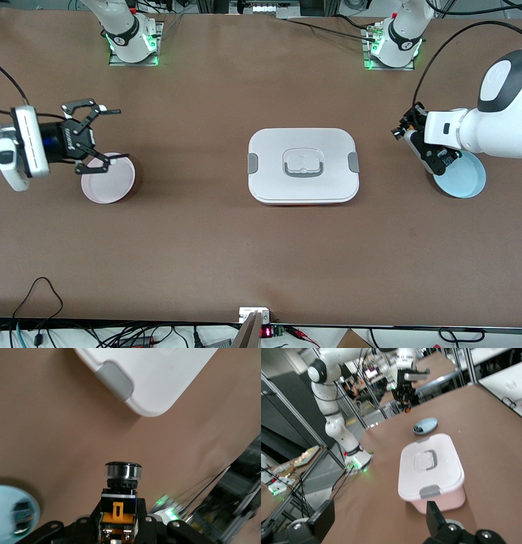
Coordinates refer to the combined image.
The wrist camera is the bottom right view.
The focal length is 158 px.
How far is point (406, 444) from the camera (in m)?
1.10
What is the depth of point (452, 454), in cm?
57.6
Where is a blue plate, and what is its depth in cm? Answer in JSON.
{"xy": [425, 425], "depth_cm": 117.0}
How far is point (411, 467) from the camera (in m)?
0.63
